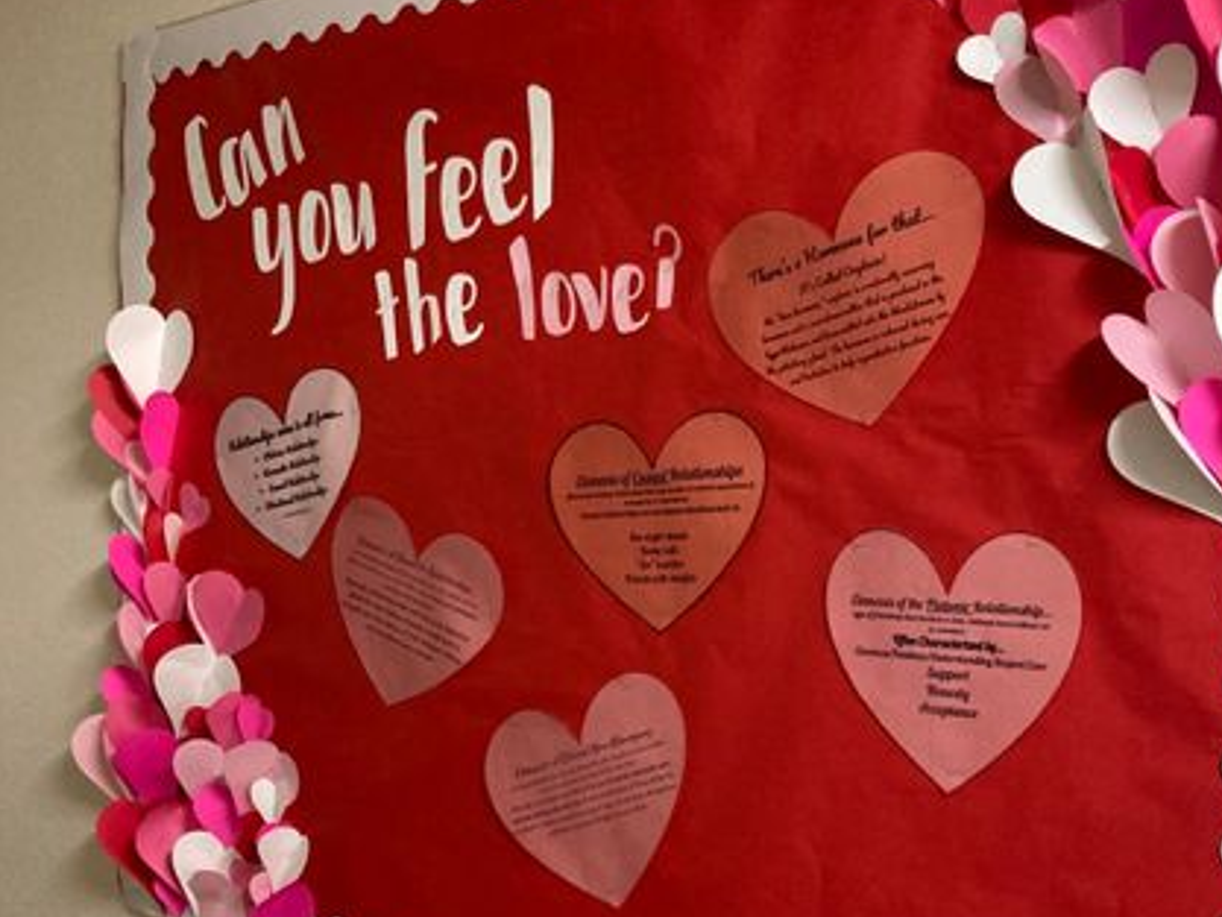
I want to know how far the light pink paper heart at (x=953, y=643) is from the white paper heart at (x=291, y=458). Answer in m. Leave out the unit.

0.66

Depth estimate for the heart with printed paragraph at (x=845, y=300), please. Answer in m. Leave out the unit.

1.26

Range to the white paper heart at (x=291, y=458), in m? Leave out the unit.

1.58

